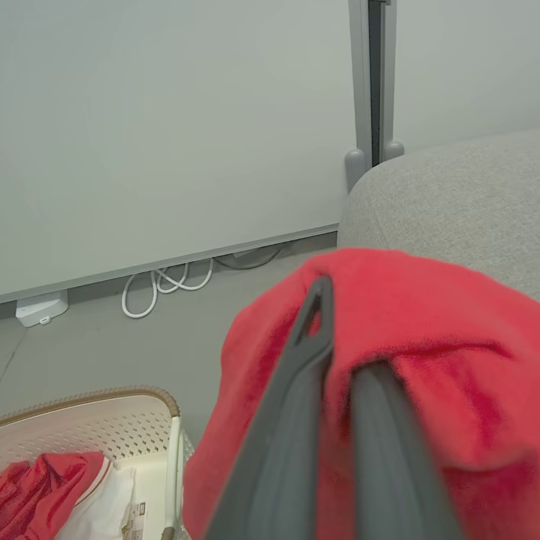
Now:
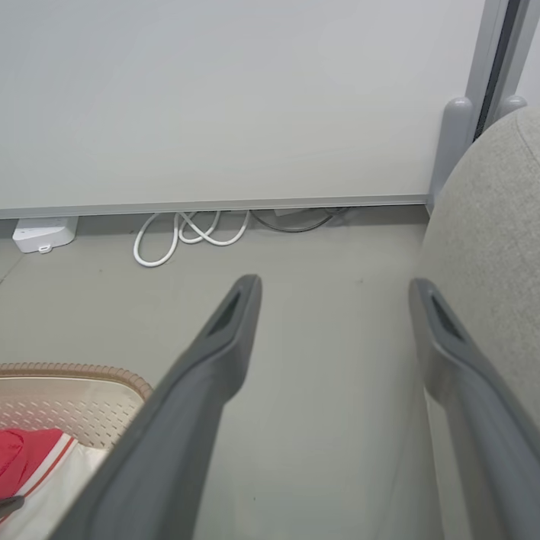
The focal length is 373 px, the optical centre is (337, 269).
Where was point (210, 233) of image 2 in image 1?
[183, 282]
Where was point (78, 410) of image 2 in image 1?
[112, 427]
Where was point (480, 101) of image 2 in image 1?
[370, 149]
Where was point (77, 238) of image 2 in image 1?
[70, 307]
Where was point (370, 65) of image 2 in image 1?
[283, 137]
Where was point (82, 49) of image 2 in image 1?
[63, 162]
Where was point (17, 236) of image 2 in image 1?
[20, 314]
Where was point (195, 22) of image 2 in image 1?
[148, 130]
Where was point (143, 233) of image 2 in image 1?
[126, 292]
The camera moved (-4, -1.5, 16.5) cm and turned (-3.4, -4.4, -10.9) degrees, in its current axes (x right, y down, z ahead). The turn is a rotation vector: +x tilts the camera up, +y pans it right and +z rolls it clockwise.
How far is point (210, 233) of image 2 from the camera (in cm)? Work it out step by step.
Match in image 1: (183, 282)
Lens distortion: small
With the camera's turn undone = (183, 282) rotated by (3.4, 4.4, 10.9) degrees = (218, 234)
Shift in x = 218 − 210 = 8 px, too small to triangulate
Estimated depth ≈ 67.6 cm
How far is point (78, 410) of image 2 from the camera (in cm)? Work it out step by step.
Match in image 1: (112, 427)
Lens distortion: too large to triangulate
Estimated depth ≈ 35.4 cm
